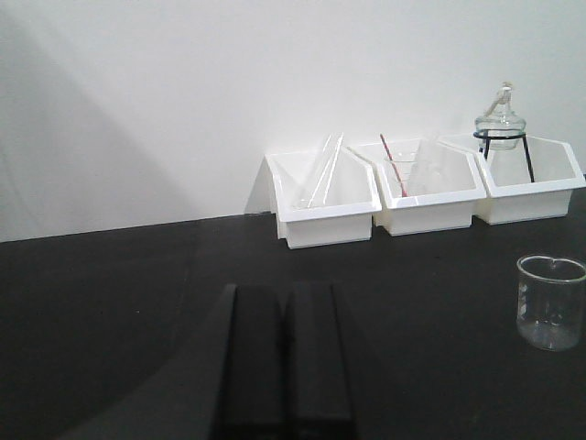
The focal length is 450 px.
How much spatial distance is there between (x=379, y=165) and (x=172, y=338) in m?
0.396

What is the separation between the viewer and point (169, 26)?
777 millimetres

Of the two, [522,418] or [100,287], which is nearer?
[522,418]

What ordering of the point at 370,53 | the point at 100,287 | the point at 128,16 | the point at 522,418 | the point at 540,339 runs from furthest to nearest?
the point at 370,53
the point at 128,16
the point at 100,287
the point at 540,339
the point at 522,418

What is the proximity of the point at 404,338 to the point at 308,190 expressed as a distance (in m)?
0.441

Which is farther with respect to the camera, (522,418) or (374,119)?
(374,119)

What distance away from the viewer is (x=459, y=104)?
0.876 meters

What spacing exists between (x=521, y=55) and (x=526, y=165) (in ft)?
0.770

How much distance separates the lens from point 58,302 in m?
0.585

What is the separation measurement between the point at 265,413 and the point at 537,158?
0.830m

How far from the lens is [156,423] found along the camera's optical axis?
2.56 inches

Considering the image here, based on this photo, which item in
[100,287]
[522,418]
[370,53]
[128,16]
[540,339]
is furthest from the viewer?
[370,53]

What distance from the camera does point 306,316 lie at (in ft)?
0.323

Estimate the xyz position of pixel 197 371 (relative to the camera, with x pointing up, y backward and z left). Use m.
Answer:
(-0.030, -0.080, 0.015)

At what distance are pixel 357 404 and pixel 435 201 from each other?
0.637 m

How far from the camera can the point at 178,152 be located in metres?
0.836

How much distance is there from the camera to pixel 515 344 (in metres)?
0.427

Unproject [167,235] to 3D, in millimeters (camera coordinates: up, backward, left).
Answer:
(-62, -795, 204)

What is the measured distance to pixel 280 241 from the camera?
72.2cm

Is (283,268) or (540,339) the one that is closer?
(540,339)

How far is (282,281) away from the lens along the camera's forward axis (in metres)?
0.589

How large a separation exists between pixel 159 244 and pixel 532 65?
30.20 inches

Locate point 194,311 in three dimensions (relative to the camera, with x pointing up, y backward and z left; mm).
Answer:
(-132, -536, 105)
